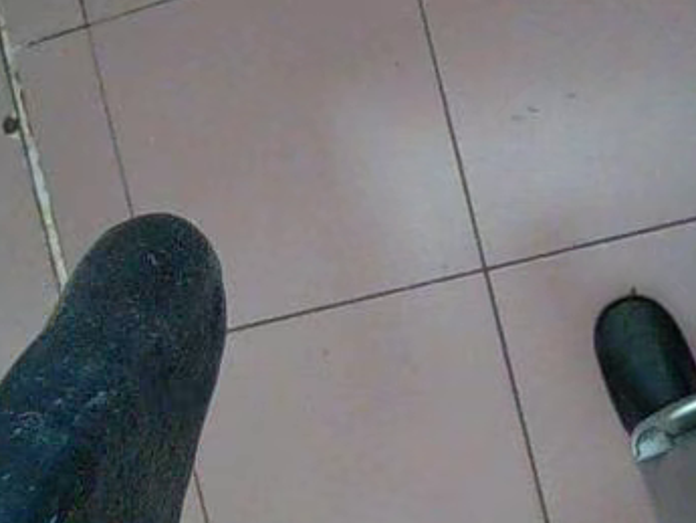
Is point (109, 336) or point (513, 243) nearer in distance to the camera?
point (109, 336)

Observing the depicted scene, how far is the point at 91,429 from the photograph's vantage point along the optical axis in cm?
6.6

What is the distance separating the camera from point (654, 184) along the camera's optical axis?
628 mm

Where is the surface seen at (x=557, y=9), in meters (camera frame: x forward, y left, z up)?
(0.641, -0.171, 0.205)

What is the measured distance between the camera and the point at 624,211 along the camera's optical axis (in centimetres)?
63.6

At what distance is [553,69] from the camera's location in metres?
0.65

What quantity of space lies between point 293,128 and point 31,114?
0.838 feet

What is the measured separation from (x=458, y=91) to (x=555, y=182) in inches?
4.34

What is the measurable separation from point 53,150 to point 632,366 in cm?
54.8

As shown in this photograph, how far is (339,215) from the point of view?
2.306 ft

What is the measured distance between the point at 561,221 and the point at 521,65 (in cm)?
13.2

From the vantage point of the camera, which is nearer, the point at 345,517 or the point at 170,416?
the point at 170,416

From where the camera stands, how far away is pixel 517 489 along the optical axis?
67.4cm

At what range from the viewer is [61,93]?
772mm

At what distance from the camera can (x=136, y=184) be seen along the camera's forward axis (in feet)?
2.46

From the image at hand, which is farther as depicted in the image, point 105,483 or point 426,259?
point 426,259

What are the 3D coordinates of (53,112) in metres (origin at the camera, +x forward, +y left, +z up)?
(0.775, 0.267, 0.138)

